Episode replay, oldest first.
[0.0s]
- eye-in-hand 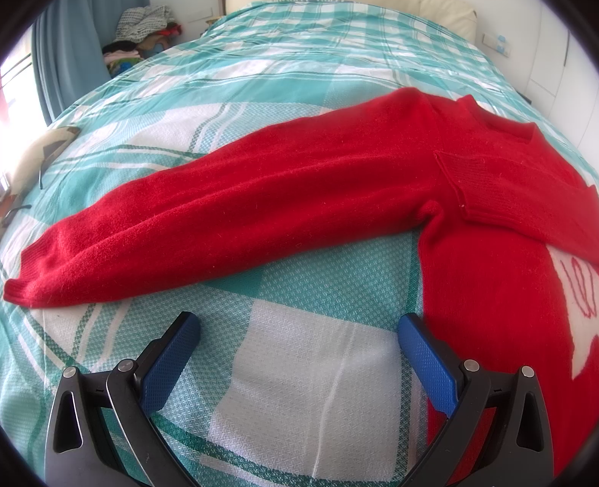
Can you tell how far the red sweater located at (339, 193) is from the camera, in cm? about 11.8 cm
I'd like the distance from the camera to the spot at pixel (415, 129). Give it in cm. about 15.8 cm
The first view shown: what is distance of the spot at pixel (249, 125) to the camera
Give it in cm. about 17.0 cm
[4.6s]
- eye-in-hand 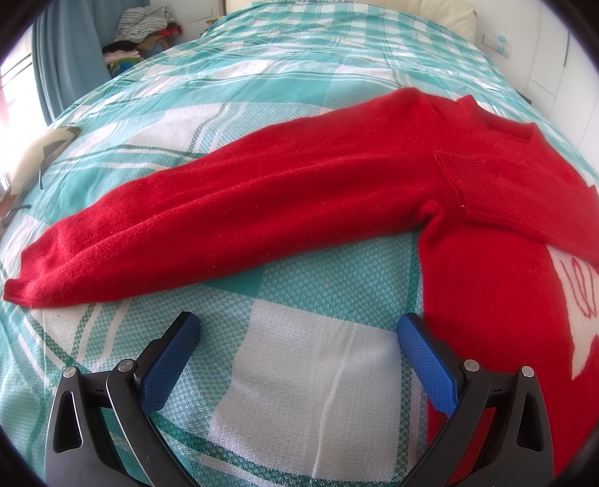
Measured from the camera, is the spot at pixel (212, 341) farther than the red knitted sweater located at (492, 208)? no
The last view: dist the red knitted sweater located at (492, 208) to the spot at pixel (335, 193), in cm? about 10.4 cm
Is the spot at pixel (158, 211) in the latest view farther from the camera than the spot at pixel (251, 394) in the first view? yes
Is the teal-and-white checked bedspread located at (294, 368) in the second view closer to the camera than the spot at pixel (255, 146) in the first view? yes
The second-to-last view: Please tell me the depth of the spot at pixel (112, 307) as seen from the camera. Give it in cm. about 9.5 cm
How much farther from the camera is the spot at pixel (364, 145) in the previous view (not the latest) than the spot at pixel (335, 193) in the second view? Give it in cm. 2.8 cm
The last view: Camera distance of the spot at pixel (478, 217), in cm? about 11.0 cm
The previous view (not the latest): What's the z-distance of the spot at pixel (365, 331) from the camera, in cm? about 9.0 cm
